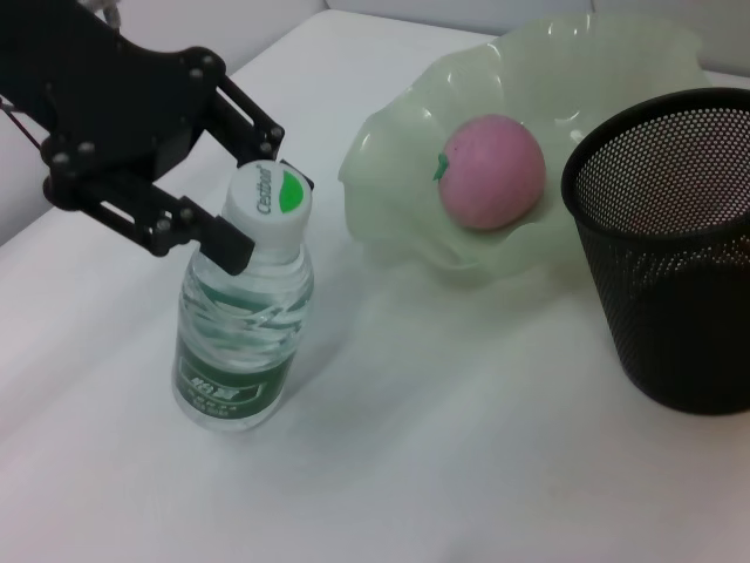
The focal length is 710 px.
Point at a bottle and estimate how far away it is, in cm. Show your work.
Pixel: (240, 340)
Edges: (182, 280), (308, 309)
Apparent size = sqrt((308 - 182)^2 + (309 - 280)^2) = 129 px
Physical size ≈ 5.7 cm
Depth = focal length * physical size / apparent size = 710 * 5.7 / 129 = 31.4 cm
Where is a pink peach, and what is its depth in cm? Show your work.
Pixel: (492, 170)
Edges: (440, 197), (540, 147)
Apparent size = sqrt((540 - 440)^2 + (197 - 147)^2) = 112 px
Physical size ≈ 6.3 cm
Depth = focal length * physical size / apparent size = 710 * 6.3 / 112 = 39.9 cm
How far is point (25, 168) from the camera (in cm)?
76.5
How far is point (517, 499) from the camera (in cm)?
30.3
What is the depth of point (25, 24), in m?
0.255
